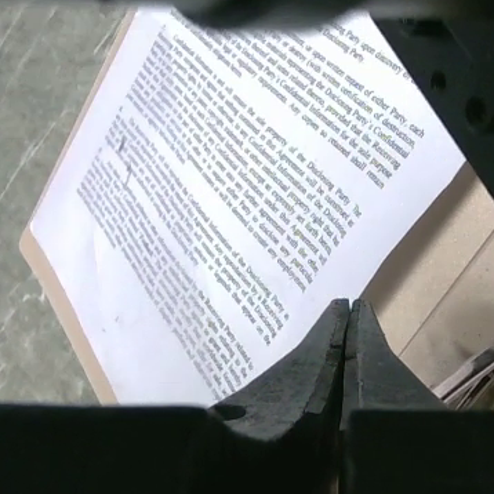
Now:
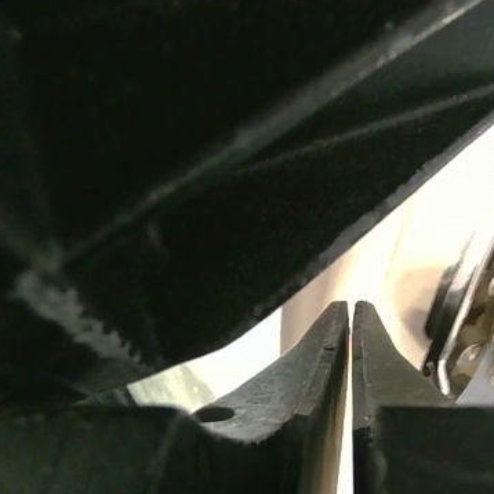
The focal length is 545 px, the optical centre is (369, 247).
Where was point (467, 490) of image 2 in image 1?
on the gripper
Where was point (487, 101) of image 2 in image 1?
moved
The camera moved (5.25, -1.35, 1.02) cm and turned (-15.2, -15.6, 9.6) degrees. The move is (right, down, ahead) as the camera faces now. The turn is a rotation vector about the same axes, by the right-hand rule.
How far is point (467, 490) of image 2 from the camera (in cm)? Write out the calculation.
Same point in image 1: it moves with the camera, so can't triangulate
Estimated depth ≈ 3.1 cm
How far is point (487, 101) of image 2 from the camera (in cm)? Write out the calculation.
Same point in image 1: it moved, so can't triangulate
Estimated depth ≈ 5.9 cm
